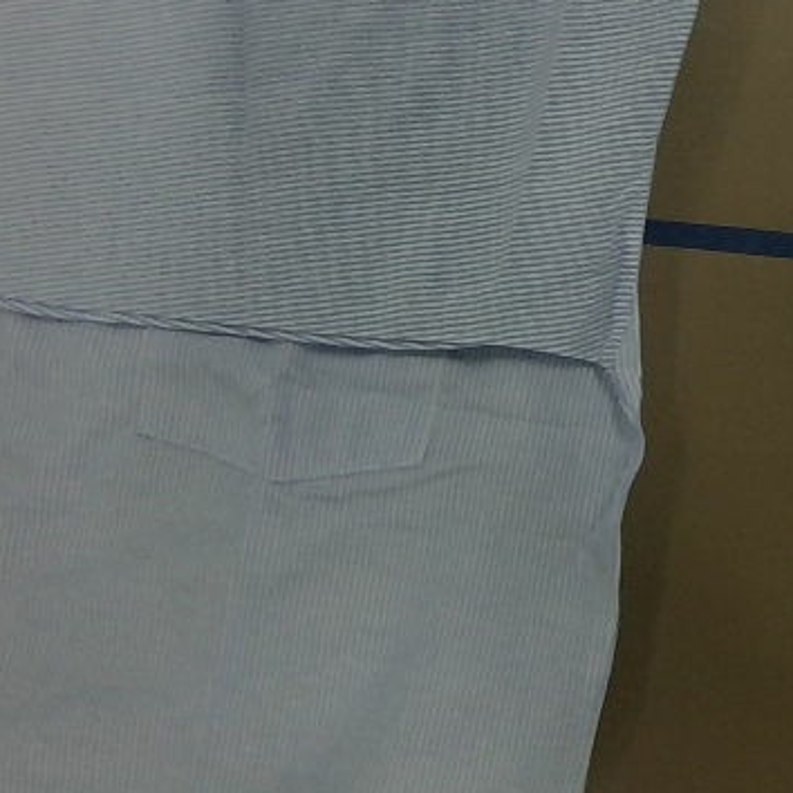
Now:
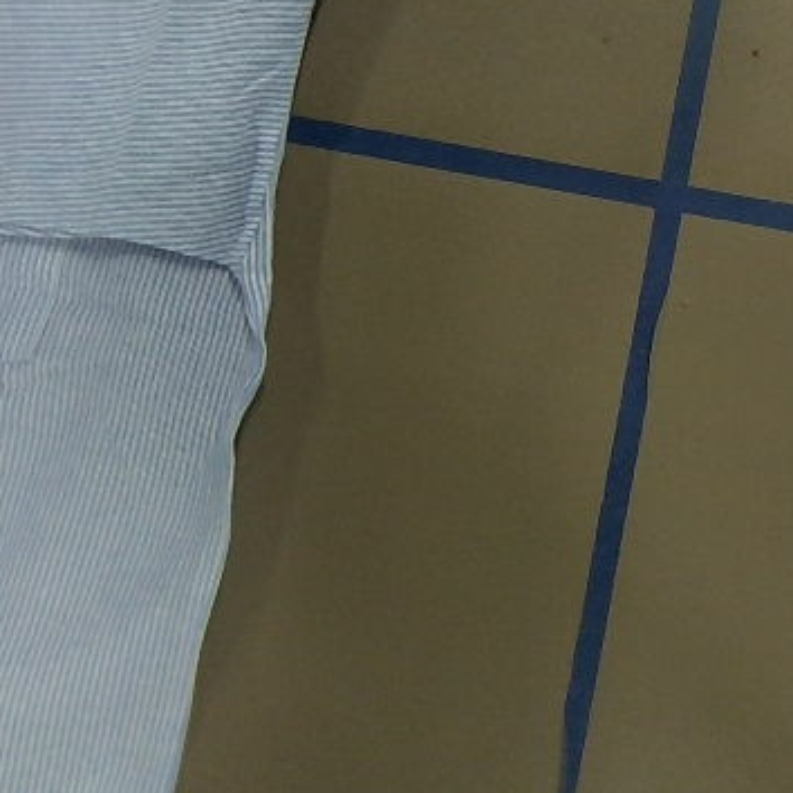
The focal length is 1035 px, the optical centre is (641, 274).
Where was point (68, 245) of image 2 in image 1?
[450, 354]
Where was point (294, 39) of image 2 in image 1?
[652, 149]
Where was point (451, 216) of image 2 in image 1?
out of view
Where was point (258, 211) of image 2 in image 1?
[626, 310]
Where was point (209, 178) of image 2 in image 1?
[582, 283]
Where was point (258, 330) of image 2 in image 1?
[635, 420]
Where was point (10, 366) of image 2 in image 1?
[402, 472]
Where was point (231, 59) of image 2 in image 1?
[599, 172]
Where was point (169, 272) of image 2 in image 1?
[542, 373]
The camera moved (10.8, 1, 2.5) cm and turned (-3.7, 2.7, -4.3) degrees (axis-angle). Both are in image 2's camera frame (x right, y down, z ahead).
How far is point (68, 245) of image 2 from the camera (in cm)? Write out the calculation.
In image 1: (450, 354)
Lens distortion: small
Without the rotation = (450, 354) rotated by (3.7, -2.7, 4.3) degrees = (397, 271)
Disparity in x = 397 − 68 = 329 px
Pixels from centre = 397 − 641 = -244 px
Depth = (focal length × move right − pixels from centre × move ahead) / disparity = (1035 × 10.8 − (-244) × 2.5) / 329 = (11178 − (-610)) / 329 = 11788 / 329 = 35.8 cm
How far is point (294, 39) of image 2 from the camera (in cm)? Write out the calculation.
In image 1: (652, 149)
Lens distortion: small
Without the rotation = (652, 149) rotated by (3.7, -2.7, 4.3) degrees = (615, 80)
Disparity in x = 615 − 294 = 321 px
Pixels from centre = 615 − 641 = -26 px
Depth = (focal length × move right − pixels from centre × move ahead) / disparity = (1035 × 10.8 − (-26) × 2.5) / 321 = (11178 − (-65)) / 321 = 11243 / 321 = 35.0 cm
